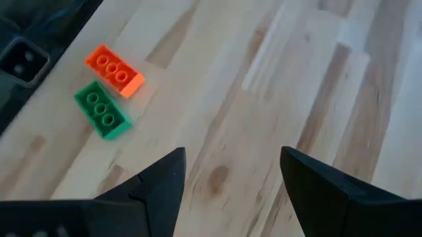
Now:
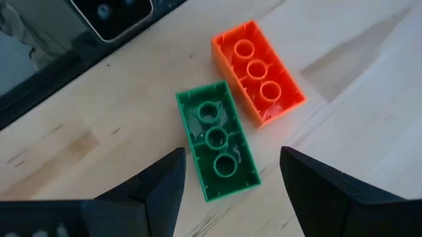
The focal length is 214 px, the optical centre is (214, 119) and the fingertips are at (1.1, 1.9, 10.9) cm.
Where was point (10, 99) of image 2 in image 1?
out of view
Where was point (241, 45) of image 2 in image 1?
[100, 59]
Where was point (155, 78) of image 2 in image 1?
[64, 93]
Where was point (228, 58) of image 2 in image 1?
[95, 68]
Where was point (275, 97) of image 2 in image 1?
[124, 78]
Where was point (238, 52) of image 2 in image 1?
[99, 63]
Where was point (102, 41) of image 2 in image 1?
[26, 84]
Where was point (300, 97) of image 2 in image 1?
[135, 73]
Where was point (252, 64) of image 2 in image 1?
[108, 66]
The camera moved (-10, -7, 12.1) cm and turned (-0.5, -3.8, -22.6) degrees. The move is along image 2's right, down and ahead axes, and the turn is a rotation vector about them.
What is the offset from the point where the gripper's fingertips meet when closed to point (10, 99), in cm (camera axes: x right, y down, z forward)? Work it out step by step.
In image 1: out of view, so can't triangulate
Depth ≈ 14.8 cm
Right of the camera ≈ -14.3 cm
Down from the camera ≈ -1.4 cm
Offset = (right, down, depth) - fingertips = (-14.3, -1.4, 14.8) - (1.1, 1.9, 10.9) = (-15.4, -3.3, 3.9) cm
Is that point where the fingertips would close? no
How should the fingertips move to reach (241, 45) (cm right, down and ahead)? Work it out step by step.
In image 1: (100, 59)
Lens distortion: small
Without the rotation = (100, 59) rotated by (0.5, 3.8, 22.6) degrees = (148, 23)
Shift in x = 148 - 241 = -93 px
Pixels from centre = 148 - 214 = -66 px
Depth = (focal length × move right - pixels from centre × move ahead) / shift = (214 × (-10) - (-66) × 12.1) / (-93) = (-2140 - (-798.6)) / (-93) = -1341.4 / (-93) = 14.4 cm
Right of the camera = (x - centre x) × depth / focal length = (241 - 214) × 14.4 / 214 = 1.8 cm
Down from the camera = (y - centre y) × depth / focal length = (45 - 119) × 14.4 / 214 = -5.0 cm
Offset = (right, down, depth) - fingertips = (1.8, -5.0, 14.4) - (1.1, 1.9, 10.9) = (0.7, -6.9, 3.5) cm
Is that point where the fingertips would close? no
